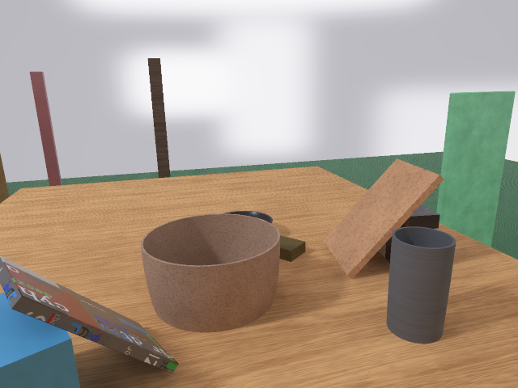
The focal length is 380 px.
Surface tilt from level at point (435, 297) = 89°
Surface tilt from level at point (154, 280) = 87°
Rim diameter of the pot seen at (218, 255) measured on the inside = 5.8 inches
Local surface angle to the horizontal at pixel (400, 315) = 89°
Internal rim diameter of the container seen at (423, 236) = 2.0 inches
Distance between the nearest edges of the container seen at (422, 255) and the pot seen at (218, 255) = 4.4 inches
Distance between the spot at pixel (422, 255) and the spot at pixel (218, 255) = 10.4 inches
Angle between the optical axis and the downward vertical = 74°
